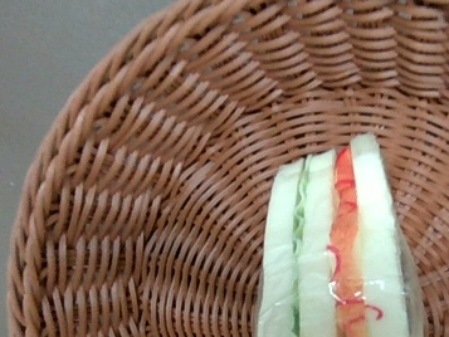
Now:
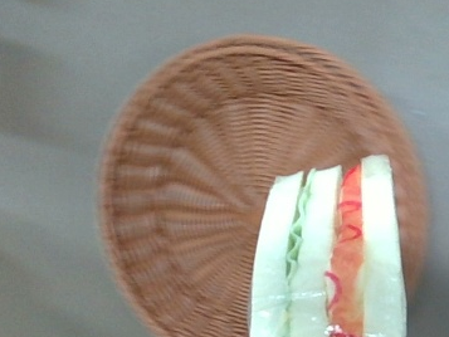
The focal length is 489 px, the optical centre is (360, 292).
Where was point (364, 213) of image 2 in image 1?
moved
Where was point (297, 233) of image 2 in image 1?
moved
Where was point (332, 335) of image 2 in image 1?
moved
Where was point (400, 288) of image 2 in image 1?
moved
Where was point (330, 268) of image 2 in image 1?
moved
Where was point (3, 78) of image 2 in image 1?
out of view
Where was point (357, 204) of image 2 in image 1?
moved
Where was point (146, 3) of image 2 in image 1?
out of view
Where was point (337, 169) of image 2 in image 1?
moved
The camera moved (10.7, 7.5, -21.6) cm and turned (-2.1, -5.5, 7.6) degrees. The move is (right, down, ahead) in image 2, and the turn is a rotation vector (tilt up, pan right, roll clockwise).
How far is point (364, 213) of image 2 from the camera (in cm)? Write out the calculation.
Match in image 1: it moved, so can't triangulate
Estimated depth ≈ 17.3 cm
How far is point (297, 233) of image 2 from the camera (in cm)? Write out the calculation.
Match in image 1: it moved, so can't triangulate
Estimated depth ≈ 17.4 cm
